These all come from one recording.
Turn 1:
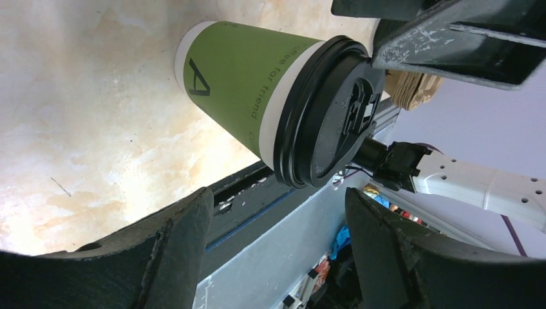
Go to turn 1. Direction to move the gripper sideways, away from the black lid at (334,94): left.
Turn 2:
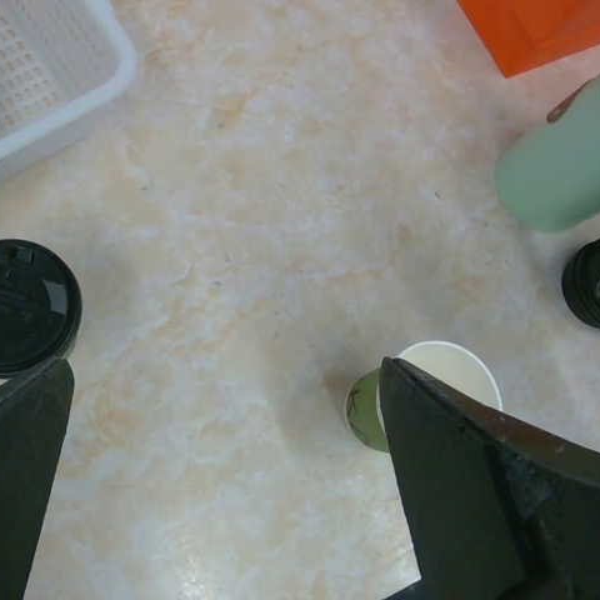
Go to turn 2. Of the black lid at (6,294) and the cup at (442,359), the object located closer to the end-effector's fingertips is the black lid.
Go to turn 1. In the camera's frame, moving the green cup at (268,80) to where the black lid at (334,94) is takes 3.0 cm to the right, 0.9 cm down and 1.0 cm back.
